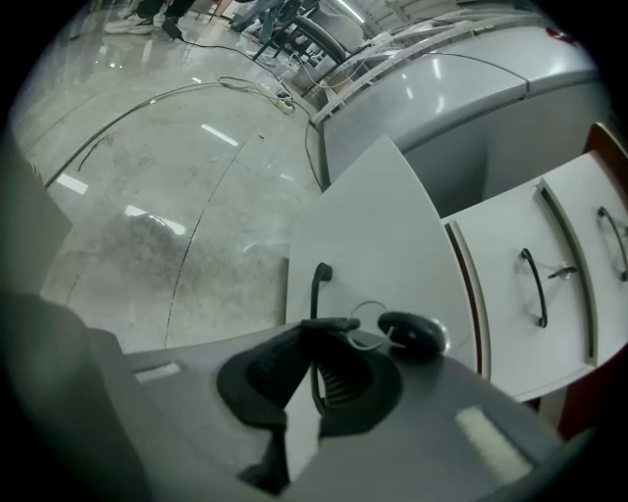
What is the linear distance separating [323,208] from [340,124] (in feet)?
1.843

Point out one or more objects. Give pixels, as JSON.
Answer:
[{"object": "ring", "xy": [412, 332]}]

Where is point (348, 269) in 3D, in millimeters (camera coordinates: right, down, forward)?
(27, 16, 120)

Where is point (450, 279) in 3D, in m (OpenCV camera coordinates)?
(0.075, 0.017, 0.065)

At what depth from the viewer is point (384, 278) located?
0.327 feet

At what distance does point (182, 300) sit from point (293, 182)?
1.151 ft

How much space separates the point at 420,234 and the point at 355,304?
0.069 metres

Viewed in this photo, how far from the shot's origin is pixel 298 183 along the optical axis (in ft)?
1.270

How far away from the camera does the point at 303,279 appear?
0.152 m

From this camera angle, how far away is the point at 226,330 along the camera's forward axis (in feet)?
0.544

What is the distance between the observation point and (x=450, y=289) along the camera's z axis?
6.4 cm

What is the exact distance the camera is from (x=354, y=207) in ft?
0.439

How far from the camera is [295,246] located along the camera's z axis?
7.35 inches

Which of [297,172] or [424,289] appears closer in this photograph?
[424,289]

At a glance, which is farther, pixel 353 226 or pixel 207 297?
pixel 207 297

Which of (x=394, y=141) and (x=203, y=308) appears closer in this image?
(x=203, y=308)

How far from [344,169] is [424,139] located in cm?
21.7

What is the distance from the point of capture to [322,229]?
155mm
